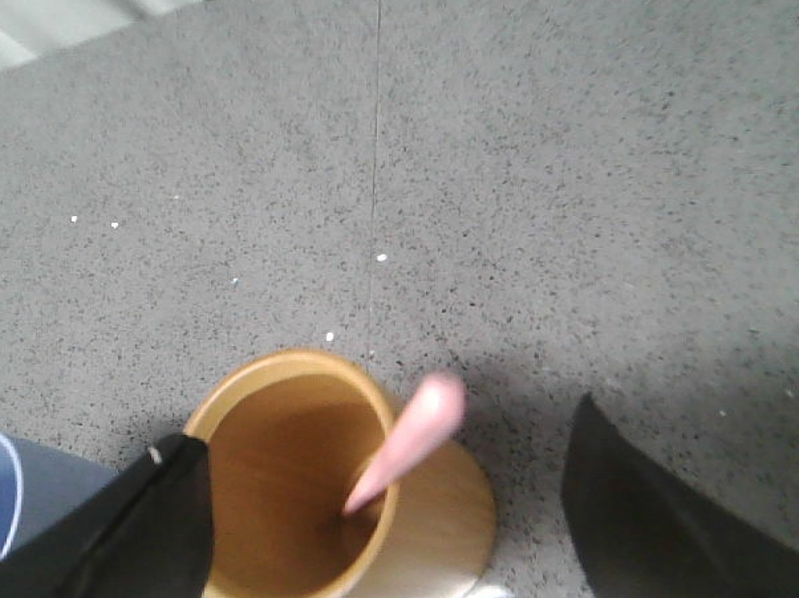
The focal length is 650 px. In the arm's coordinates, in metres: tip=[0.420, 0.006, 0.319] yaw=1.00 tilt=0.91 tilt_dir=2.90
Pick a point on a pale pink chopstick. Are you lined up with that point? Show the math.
Pale pink chopstick: pixel (404, 442)
Where the gripper would land if lowered vertically: (576, 571)
Gap right in the picture ~ -0.003 m
Gap up in the picture ~ 0.011 m
Picture right, in the arm's axes = (cos(yaw), sin(yaw)) = (cos(1.00), sin(1.00)) = (0.540, 0.841)
Picture up, in the arm's axes = (-sin(yaw), cos(yaw)) = (-0.841, 0.540)
Move = gap right * picture right + gap up * picture up = -0.003 * (0.540, 0.841) + 0.011 * (-0.841, 0.540) = (-0.011, 0.003) m
Goal = tip + move = (0.420, 0.006) + (-0.011, 0.003) = (0.409, 0.009) m
Length of the move = sqrt((-0.011)**2 + 0.003**2) = 0.011 m
Lined up (within 0.02 m)? 0.011 < 0.02, so yes
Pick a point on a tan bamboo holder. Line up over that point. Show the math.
Tan bamboo holder: pixel (308, 491)
Where the gripper would land if lowered vertically: (576, 571)
Gap right in the picture ~ -0.098 m
Gap up in the picture ~ 0.032 m
Picture right, in the arm's axes = (cos(yaw), sin(yaw)) = (cos(1.00), sin(1.00)) = (0.540, 0.841)
Picture up, in the arm's axes = (-sin(yaw), cos(yaw)) = (-0.841, 0.540)
Move = gap right * picture right + gap up * picture up = -0.098 * (0.540, 0.841) + 0.032 * (-0.841, 0.540) = (-0.080, -0.065) m
Goal = tip + move = (0.420, 0.006) + (-0.080, -0.065) = (0.340, -0.059) m
Length of the move = sqrt((-0.080)**2 + (-0.065)**2) = 0.103 m
Lined up already (within 0.02 m)? 0.103 >= 0.02, so no
